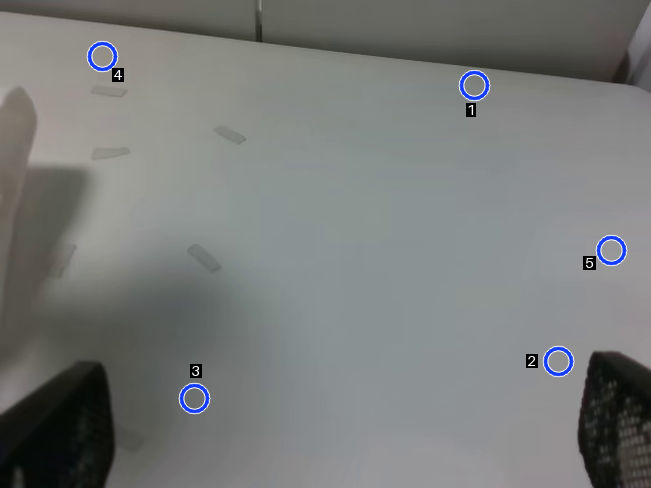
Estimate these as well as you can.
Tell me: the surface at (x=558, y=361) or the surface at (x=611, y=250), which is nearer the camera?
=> surface at (x=558, y=361)
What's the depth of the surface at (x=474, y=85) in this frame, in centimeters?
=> 62.6
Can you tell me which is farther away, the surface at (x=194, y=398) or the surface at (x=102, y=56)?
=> surface at (x=102, y=56)
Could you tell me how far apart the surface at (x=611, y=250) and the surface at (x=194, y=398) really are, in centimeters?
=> 35.1
